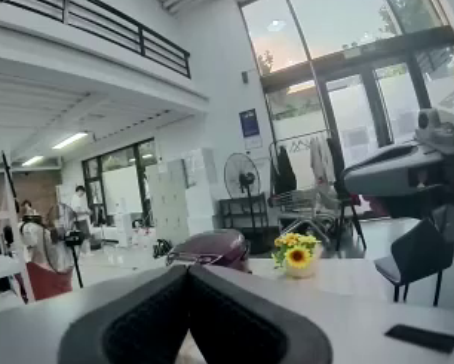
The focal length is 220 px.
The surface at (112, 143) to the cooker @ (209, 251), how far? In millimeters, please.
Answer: 5442 mm
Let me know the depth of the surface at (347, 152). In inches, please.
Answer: 141.7 in
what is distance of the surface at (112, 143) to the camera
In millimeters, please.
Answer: 5211 mm
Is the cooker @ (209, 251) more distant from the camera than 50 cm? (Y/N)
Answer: Y
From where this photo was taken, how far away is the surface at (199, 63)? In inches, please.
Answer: 161.8 in
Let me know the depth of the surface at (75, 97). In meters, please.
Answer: 2.631 m
